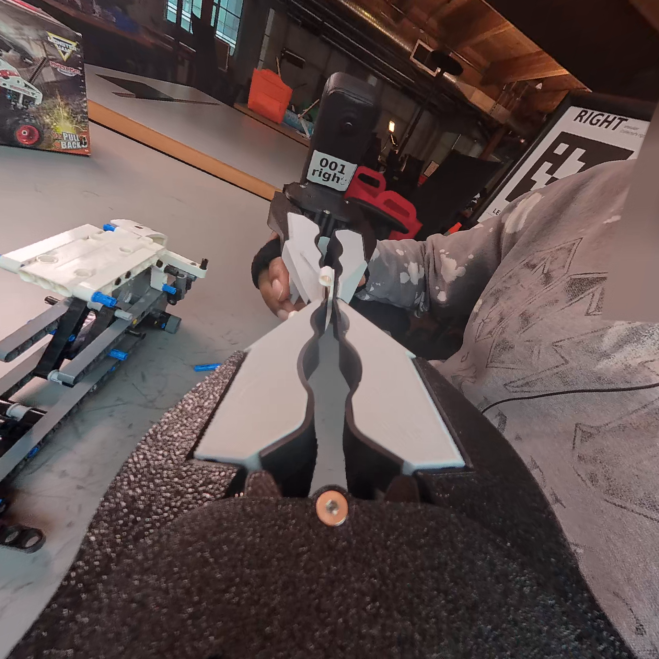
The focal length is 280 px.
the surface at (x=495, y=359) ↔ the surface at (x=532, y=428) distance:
7 centimeters
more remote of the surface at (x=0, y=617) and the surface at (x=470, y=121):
The surface at (x=470, y=121)
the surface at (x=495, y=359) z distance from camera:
26 centimeters
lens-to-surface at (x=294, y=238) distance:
19 centimeters
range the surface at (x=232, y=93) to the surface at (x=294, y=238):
406 centimeters
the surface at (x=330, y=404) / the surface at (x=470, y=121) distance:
660 centimeters
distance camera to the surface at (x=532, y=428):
21 centimeters
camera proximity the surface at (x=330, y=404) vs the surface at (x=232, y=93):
The surface at (x=330, y=404)
